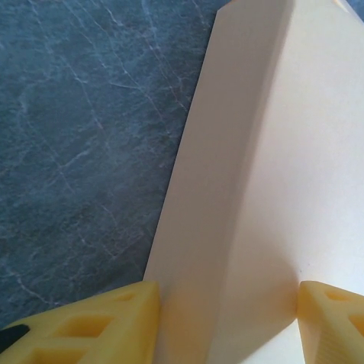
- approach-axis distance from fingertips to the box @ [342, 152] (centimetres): 2.1
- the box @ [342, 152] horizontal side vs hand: right
